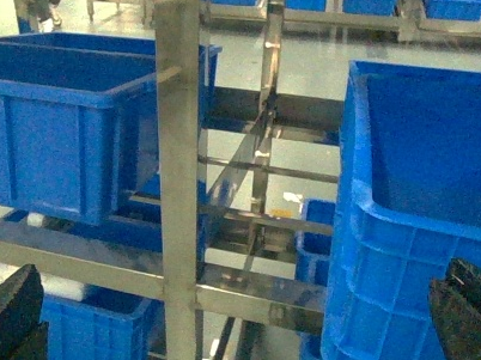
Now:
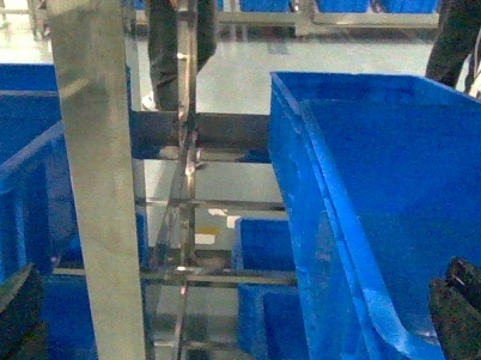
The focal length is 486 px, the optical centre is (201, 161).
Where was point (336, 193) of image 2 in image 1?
[362, 130]
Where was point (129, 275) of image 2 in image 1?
[190, 161]
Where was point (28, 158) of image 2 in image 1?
[128, 87]
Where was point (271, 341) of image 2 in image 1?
hidden
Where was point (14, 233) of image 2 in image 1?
[112, 143]
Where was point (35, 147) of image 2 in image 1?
[134, 82]
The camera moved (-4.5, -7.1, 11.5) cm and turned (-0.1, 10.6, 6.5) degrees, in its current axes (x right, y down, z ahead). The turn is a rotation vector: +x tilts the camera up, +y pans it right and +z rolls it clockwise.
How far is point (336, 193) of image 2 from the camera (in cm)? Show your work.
Same point in image 1: (362, 130)
Lens distortion: small
With the camera's turn undone = (362, 130) rotated by (0.1, -10.6, -6.5) degrees = (263, 118)
Parallax in y = 118 − 193 = -75 px
Pixels from centre = 118 − 161 = -43 px
Depth = (focal length × move down − pixels from centre × move ahead) ÷ parallax = (486 × (-7.1) − (-43) × 11.5) ÷ (-75) = (-3450.6 − (-494.5)) ÷ (-75) = -2956.1 ÷ (-75) = 39.4 cm
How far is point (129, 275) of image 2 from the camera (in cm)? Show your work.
Same point in image 1: (190, 161)
Lens distortion: small
With the camera's turn undone = (190, 161) rotated by (0.1, -10.6, -6.5) degrees = (99, 167)
Parallax in y = 167 − 275 = -108 px
Pixels from centre = 167 − 161 = 6 px
Depth = (focal length × move down − pixels from centre × move ahead) ÷ parallax = (486 × (-7.1) − 6 × 11.5) ÷ (-108) = (-3450.6 − 69) ÷ (-108) = -3519.6 ÷ (-108) = 32.6 cm
